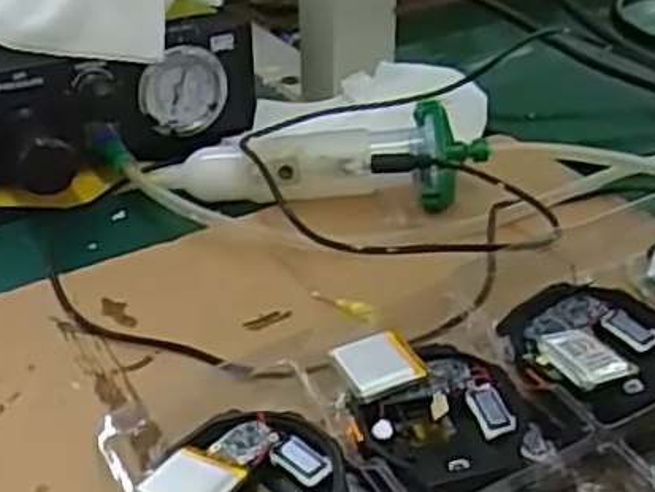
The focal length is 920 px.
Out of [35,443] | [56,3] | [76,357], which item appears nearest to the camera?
[35,443]

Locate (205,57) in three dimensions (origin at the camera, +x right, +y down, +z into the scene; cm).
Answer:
(-6.1, -9.3, 45.5)

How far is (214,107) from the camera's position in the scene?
467 millimetres

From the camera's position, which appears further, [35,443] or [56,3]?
[56,3]

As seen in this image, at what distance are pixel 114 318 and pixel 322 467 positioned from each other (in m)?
0.144

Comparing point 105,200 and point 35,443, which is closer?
point 35,443

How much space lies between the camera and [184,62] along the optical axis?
1.482 feet

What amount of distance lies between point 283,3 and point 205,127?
183mm

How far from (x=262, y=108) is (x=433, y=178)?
4.64 inches

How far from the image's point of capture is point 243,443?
9.70 inches

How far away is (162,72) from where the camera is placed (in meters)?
0.450

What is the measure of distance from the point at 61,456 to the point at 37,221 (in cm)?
15.9

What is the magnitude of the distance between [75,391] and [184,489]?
0.111 metres

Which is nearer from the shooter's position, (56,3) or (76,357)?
(76,357)

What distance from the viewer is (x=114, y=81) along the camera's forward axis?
1.420 ft

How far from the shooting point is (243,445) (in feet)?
0.807

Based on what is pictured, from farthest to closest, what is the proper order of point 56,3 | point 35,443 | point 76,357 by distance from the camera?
point 56,3, point 76,357, point 35,443

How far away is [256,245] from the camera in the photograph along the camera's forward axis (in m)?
0.393

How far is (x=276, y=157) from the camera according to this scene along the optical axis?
400 mm

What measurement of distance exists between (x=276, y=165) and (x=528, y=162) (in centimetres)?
11.5

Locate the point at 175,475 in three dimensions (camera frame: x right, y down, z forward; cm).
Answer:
(-3.9, 5.8, 23.0)

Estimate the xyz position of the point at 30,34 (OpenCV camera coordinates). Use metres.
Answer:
(-0.134, -0.096, 0.411)

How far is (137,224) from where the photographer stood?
0.417 metres
